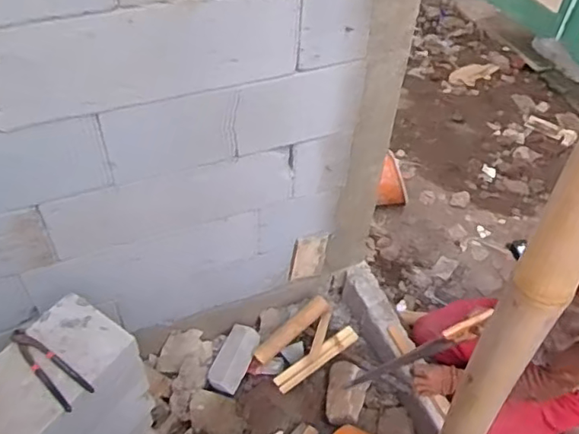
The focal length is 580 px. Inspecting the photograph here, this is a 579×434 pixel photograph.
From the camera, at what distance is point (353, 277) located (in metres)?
1.870

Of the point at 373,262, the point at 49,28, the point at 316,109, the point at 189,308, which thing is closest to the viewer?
the point at 49,28

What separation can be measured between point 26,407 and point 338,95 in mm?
917

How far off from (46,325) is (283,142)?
66.4 centimetres

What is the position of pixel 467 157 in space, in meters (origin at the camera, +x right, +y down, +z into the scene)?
(0.858, -0.286, 2.794)

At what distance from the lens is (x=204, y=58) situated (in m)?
1.116

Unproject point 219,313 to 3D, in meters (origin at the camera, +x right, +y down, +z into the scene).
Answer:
(-0.216, 0.298, 1.784)

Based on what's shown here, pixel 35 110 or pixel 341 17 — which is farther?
pixel 341 17

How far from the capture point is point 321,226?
166.7 centimetres

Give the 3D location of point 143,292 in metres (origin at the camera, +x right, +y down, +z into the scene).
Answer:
(-0.386, 0.199, 1.533)

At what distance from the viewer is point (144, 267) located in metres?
1.473

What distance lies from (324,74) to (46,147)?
0.593 metres

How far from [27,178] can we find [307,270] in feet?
2.925

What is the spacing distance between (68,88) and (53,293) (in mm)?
581

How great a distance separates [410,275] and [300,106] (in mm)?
1160

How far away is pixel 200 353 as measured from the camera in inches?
71.79

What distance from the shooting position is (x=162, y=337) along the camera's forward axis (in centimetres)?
172.5

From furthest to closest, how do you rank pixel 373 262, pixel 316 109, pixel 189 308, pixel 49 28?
pixel 373 262 > pixel 189 308 > pixel 316 109 > pixel 49 28

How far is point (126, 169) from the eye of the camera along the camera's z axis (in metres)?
1.244

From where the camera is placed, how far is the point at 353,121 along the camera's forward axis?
4.611 ft

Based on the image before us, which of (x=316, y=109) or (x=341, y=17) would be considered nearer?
(x=341, y=17)

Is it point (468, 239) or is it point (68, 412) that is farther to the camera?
point (468, 239)

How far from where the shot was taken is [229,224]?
4.966ft
